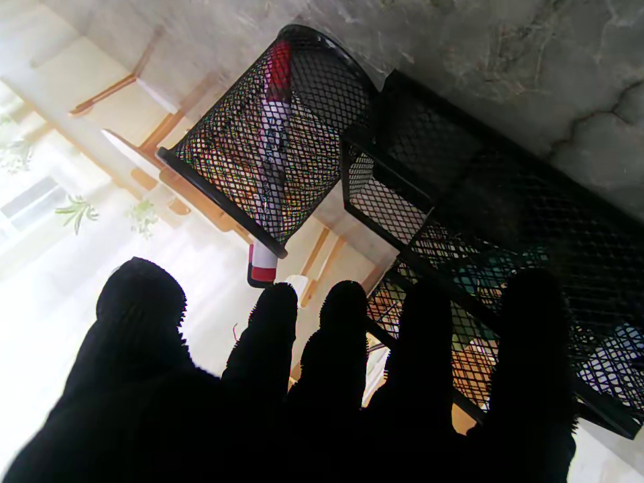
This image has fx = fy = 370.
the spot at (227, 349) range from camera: 54.1 cm
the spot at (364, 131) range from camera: 16.0 cm
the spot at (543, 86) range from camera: 12.2 cm
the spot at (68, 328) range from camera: 53.1 cm
